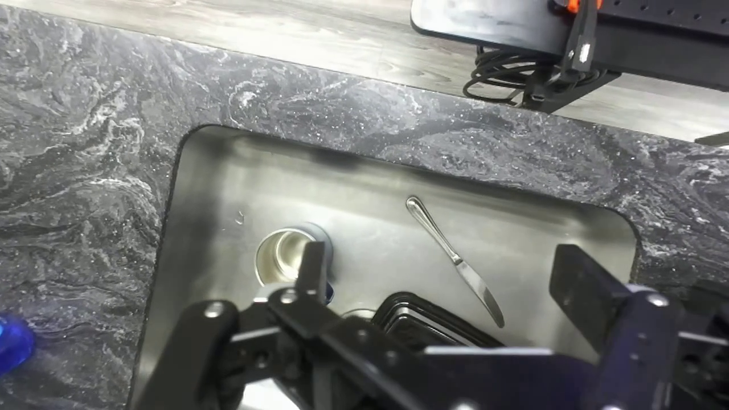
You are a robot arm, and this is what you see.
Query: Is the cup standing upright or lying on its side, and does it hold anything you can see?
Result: Can't tell for sure; no contents visible
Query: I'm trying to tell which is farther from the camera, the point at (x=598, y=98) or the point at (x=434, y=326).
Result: The point at (x=598, y=98), by depth.
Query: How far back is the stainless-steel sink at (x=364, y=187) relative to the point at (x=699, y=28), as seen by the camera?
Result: Something like 191 millimeters.
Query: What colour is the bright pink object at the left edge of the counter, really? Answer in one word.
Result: Blue
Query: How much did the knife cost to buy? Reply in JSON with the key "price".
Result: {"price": "can't tell from the photo"}
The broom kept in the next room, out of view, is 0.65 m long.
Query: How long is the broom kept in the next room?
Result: The broom is 0.65 m long.
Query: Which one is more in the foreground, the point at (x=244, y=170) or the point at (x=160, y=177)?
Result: I'd say the point at (x=160, y=177).
